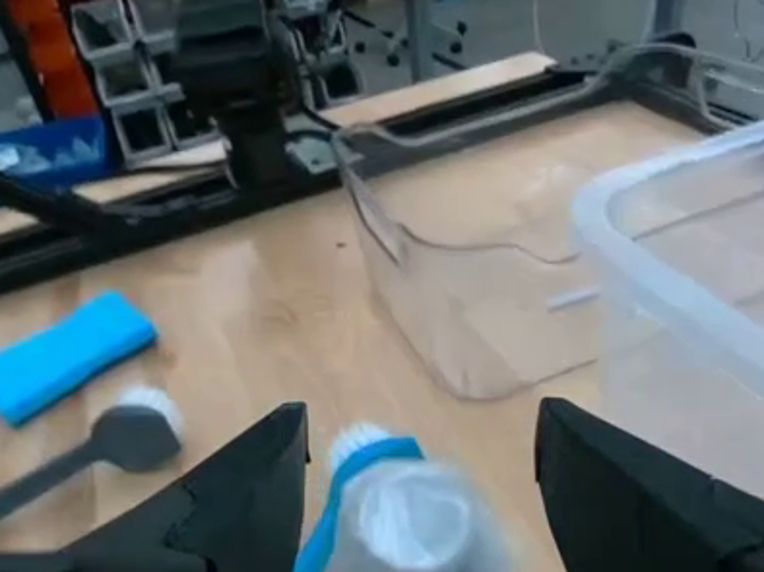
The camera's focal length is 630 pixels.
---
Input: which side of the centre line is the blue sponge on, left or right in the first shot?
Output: left
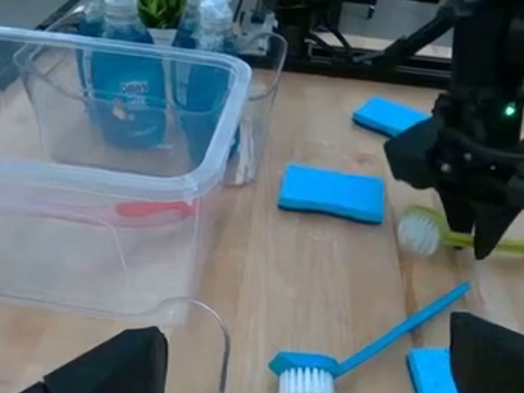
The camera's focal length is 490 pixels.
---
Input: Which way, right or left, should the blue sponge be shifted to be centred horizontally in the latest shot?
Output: left
